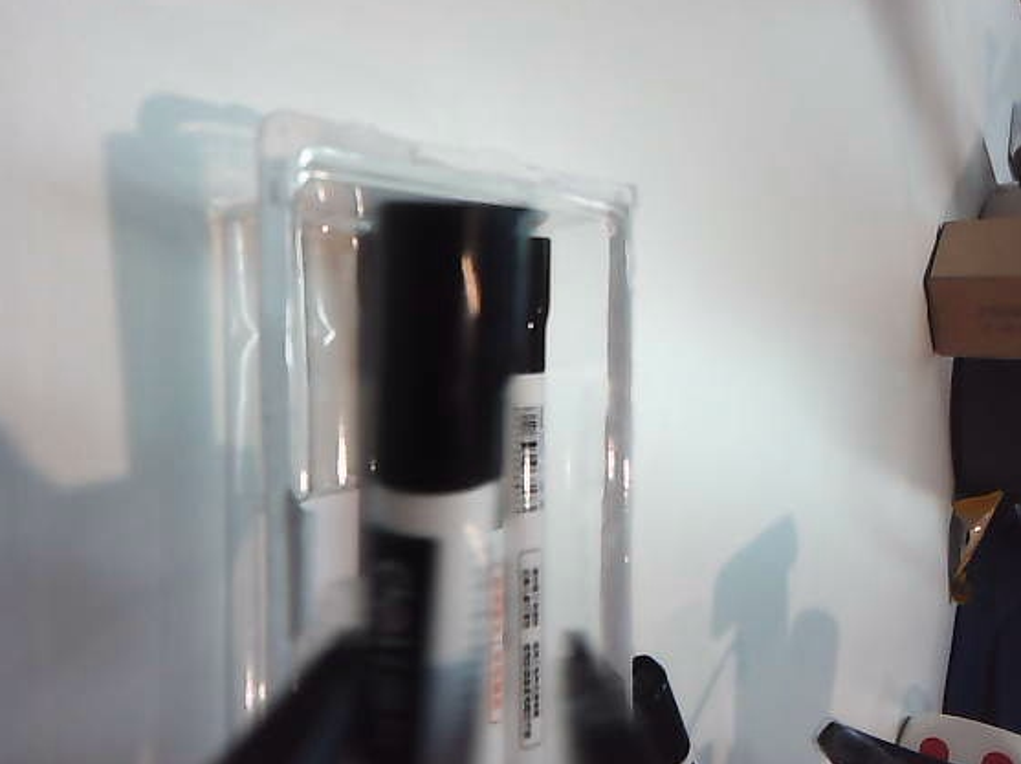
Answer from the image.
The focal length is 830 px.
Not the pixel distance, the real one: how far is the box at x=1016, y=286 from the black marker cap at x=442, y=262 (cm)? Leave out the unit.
45.5
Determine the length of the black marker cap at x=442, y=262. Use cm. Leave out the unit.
5.6
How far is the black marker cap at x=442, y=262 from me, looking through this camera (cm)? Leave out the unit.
16.1
